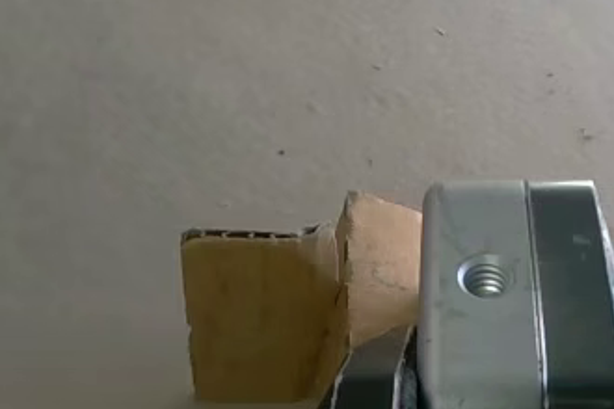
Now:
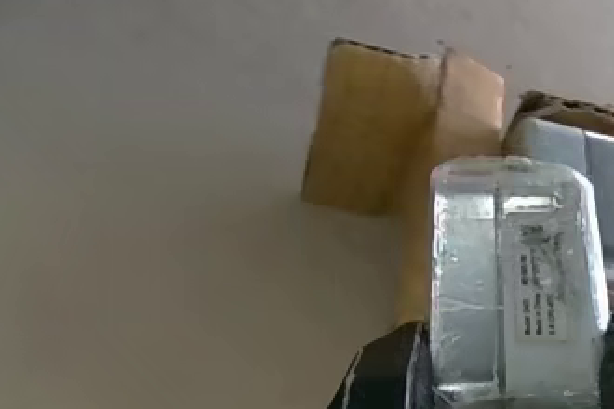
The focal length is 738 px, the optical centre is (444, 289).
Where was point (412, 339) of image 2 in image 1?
on the gripper
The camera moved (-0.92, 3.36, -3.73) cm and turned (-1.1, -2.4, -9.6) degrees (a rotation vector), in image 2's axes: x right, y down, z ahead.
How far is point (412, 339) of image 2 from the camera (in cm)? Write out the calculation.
In image 1: it moves with the camera, so can't triangulate
Depth ~ 9.3 cm
